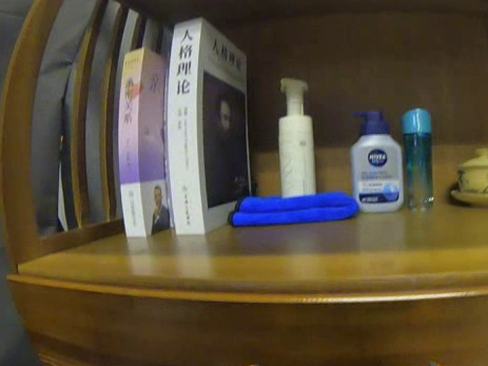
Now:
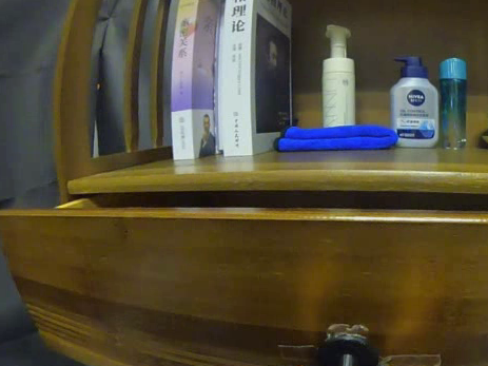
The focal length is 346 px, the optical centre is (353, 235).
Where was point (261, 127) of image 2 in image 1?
[214, 200]
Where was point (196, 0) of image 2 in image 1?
[141, 56]
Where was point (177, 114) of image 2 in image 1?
[126, 187]
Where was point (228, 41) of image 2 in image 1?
[174, 104]
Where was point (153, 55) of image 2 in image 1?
[101, 116]
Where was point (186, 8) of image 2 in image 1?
[131, 66]
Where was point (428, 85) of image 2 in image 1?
[390, 143]
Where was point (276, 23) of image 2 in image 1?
[227, 78]
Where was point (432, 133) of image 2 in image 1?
[397, 195]
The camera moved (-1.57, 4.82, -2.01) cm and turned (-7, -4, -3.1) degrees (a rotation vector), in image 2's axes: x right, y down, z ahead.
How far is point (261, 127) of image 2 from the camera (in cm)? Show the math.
Same point in image 1: (214, 200)
Lens distortion: too large to triangulate
Depth by eye ≈ 36.9 cm
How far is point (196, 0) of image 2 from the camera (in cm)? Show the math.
Same point in image 1: (141, 56)
Lens distortion: too large to triangulate
Depth by eye ≈ 28.1 cm
